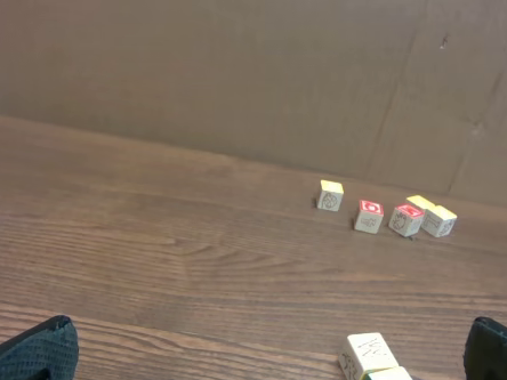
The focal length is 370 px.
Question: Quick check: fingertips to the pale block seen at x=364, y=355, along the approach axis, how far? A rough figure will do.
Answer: 0.12 m

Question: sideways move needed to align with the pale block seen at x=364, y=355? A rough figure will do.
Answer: 0.07 m right

